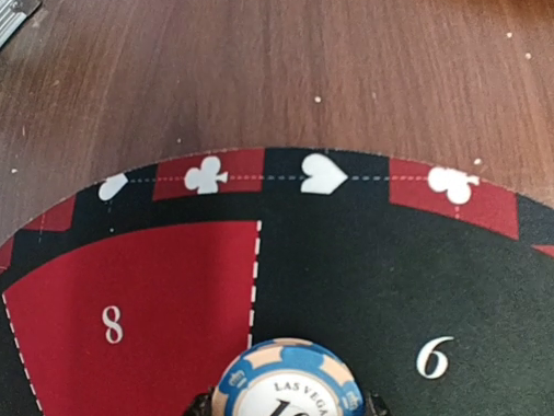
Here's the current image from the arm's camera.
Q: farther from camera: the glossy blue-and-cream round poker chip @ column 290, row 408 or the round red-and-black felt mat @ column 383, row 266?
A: The round red-and-black felt mat.
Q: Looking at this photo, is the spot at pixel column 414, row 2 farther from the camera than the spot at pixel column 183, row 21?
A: No.
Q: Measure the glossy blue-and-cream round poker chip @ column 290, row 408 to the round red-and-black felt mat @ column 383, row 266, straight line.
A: Approximately 5.0 centimetres.
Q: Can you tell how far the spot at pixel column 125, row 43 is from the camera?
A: Approximately 16.6 centimetres.
